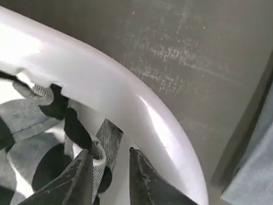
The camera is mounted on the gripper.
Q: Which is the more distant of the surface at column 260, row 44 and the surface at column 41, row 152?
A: The surface at column 260, row 44 lies farther out.
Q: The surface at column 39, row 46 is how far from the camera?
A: Approximately 13.6cm.
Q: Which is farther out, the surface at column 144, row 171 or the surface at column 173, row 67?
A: The farther one is the surface at column 173, row 67.
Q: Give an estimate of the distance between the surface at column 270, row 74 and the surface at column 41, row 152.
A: Straight line: 20.0cm.
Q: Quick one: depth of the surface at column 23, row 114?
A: 22.7cm or so.
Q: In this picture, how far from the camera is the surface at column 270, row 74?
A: 28.2cm.
